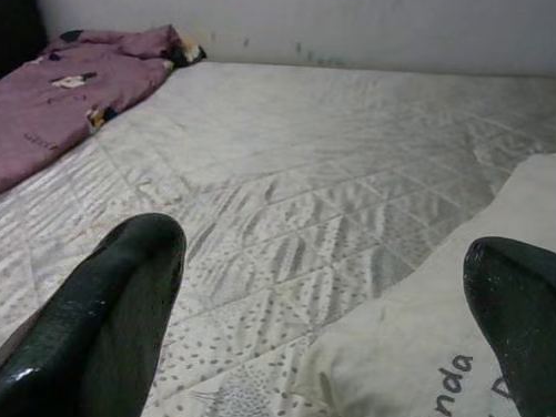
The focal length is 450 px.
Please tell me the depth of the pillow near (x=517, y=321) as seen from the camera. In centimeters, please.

8.0

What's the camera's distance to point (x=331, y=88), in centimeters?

135.8

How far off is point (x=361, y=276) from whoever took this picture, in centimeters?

65.5

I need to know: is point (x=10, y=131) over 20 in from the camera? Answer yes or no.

Yes

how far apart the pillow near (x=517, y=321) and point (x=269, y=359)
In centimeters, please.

49.0

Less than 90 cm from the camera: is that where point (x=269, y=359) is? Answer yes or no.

Yes

